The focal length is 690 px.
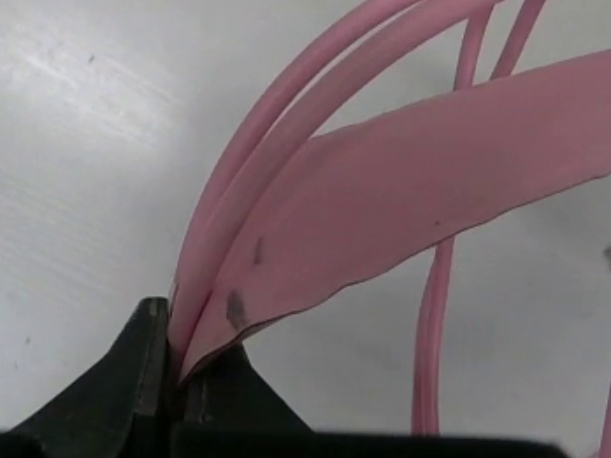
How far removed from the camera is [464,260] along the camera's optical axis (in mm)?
438

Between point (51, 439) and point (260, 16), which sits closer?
point (51, 439)

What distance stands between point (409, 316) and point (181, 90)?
196 millimetres

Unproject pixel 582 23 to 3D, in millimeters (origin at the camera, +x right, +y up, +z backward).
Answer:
(160, 120, -428)

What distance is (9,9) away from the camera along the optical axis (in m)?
0.375

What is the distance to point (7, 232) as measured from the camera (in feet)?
1.288

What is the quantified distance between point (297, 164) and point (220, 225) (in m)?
0.017

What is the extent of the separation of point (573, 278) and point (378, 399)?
0.142m

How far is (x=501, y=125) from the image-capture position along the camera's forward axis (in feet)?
0.367

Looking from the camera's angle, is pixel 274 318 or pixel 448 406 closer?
pixel 274 318

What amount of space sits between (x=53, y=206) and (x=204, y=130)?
3.94 inches

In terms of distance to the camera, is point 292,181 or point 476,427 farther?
point 476,427

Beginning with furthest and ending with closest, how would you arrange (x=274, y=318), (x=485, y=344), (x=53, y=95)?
(x=485, y=344) → (x=53, y=95) → (x=274, y=318)

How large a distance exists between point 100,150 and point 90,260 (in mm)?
67

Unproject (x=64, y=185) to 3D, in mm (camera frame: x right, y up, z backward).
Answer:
(-142, 26, -394)

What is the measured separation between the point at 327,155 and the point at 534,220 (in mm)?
354

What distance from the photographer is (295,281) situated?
0.103 metres

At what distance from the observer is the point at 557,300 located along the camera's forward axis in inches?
17.78

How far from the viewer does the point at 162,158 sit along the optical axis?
401 mm

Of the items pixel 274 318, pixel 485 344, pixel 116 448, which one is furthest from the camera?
pixel 485 344

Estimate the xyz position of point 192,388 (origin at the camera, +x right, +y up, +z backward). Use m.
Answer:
(-0.016, -0.023, -0.097)

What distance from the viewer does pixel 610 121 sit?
10.6 cm

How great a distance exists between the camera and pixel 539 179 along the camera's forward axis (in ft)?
0.338
